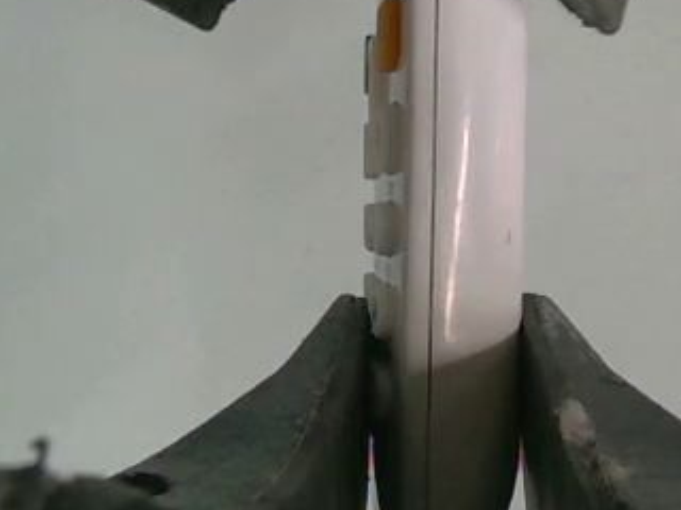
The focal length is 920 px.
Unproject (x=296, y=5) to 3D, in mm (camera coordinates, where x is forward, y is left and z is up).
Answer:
(430, 19, 118)

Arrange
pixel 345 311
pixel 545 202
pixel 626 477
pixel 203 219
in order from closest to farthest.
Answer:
pixel 626 477 → pixel 345 311 → pixel 203 219 → pixel 545 202

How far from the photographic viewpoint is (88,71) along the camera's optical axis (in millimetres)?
349

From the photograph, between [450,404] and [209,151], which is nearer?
[450,404]

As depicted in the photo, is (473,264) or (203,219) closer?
(473,264)

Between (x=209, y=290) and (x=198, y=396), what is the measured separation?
1.59 inches

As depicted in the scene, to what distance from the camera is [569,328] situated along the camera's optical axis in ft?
0.405

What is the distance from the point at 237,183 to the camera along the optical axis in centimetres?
37.3

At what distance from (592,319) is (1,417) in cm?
30.9

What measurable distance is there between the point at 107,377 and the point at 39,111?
97 mm

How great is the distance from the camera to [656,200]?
0.572 m

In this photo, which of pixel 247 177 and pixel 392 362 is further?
pixel 247 177

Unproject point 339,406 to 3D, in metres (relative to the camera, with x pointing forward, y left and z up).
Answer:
(0.100, 0.000, -0.016)

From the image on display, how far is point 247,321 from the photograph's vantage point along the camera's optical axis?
1.160 ft

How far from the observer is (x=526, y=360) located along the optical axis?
0.387 ft

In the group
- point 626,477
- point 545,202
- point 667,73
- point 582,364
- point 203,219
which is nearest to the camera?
point 626,477

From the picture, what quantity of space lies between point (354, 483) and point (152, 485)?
1.35 inches

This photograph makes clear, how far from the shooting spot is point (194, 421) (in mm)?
326

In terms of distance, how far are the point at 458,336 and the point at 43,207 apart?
235 mm

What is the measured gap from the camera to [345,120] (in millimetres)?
423

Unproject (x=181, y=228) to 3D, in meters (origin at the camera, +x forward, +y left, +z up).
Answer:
(0.350, 0.058, 0.010)

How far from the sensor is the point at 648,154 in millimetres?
590

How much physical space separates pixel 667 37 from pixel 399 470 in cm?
63.7
